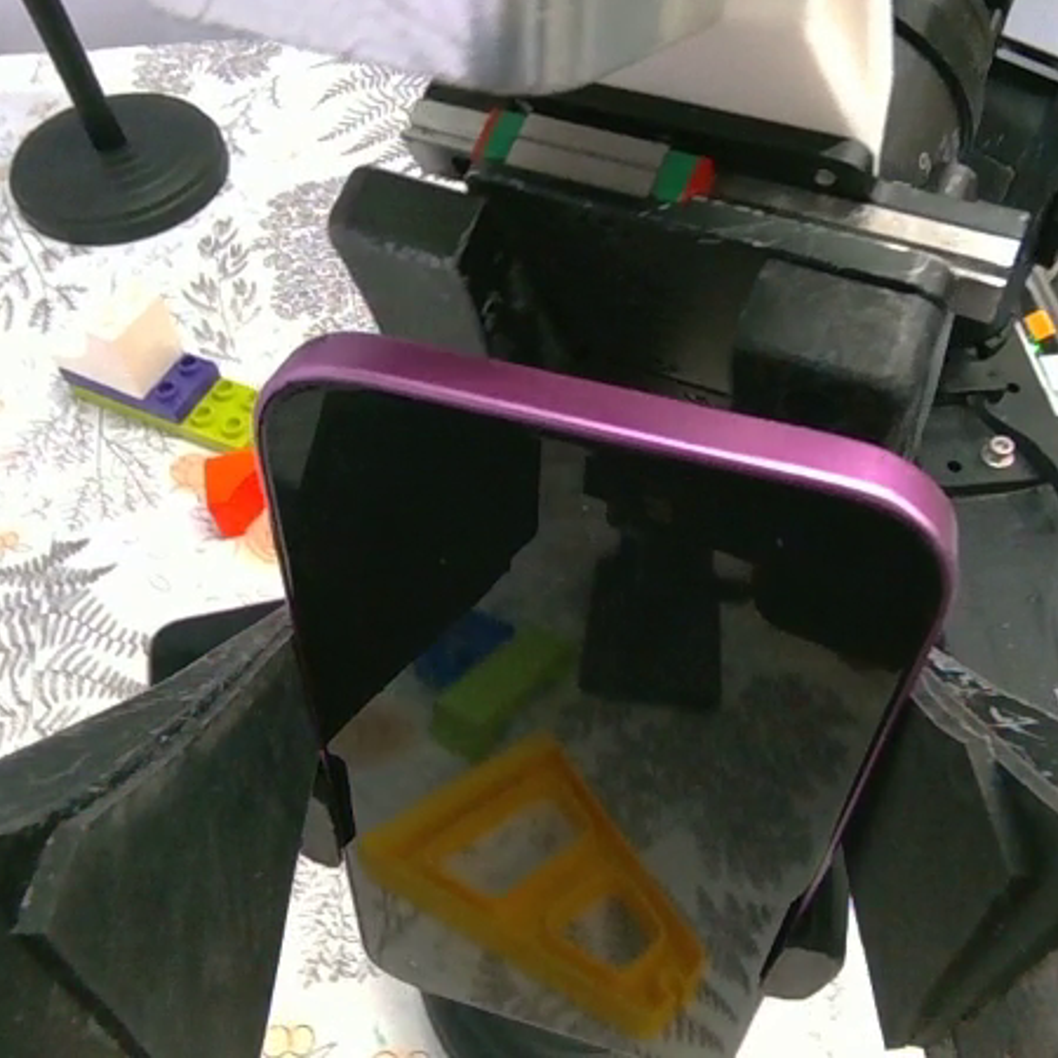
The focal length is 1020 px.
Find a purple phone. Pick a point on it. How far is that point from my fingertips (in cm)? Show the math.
Where the fingertips would meet: pixel (591, 632), depth ≈ 14.9 cm
Purple phone: pixel (626, 574), depth ≈ 10.3 cm
Forward = object depth - fingertip depth = 10.3 - 14.9 = -4.6 cm
Right of the fingertips ≈ 0.4 cm
Down from the fingertips ≈ -1.2 cm
Straight-line distance = sqrt(forward^2 + right^2 + down^2) = sqrt((-4.6)^2 + 0.4^2 + (-1.2)^2) = 4.8 cm
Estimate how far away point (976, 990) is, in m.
0.09
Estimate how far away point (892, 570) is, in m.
0.09
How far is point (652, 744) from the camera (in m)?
0.12
